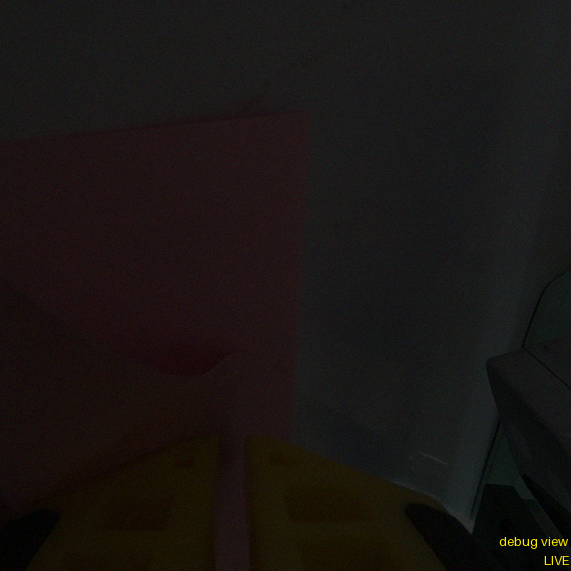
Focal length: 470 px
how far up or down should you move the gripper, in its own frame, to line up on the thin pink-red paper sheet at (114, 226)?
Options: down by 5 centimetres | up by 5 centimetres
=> up by 5 centimetres
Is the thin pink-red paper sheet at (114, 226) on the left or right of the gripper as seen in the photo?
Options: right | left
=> left
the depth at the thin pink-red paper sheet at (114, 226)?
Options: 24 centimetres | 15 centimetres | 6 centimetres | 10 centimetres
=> 6 centimetres
